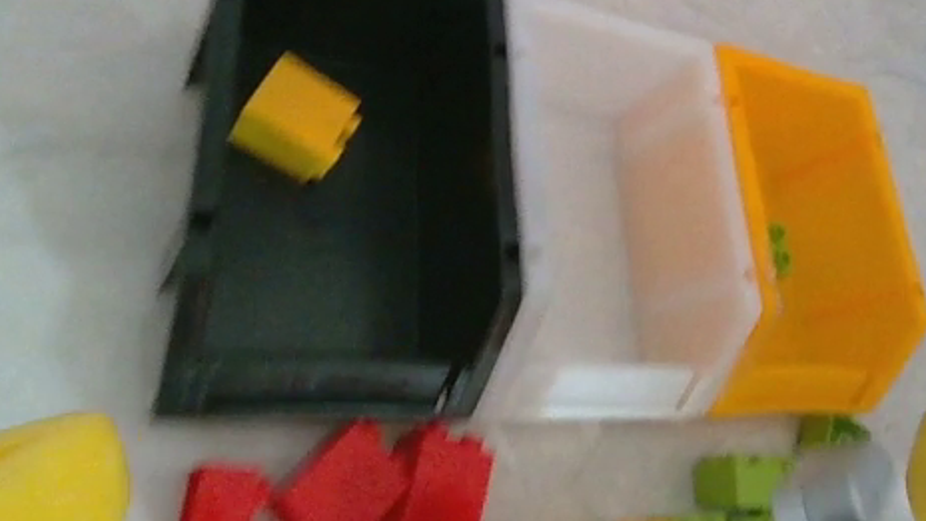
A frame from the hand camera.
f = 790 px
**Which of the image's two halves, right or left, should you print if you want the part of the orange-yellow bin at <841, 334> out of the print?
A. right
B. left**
B

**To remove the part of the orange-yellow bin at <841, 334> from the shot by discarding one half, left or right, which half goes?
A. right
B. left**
A

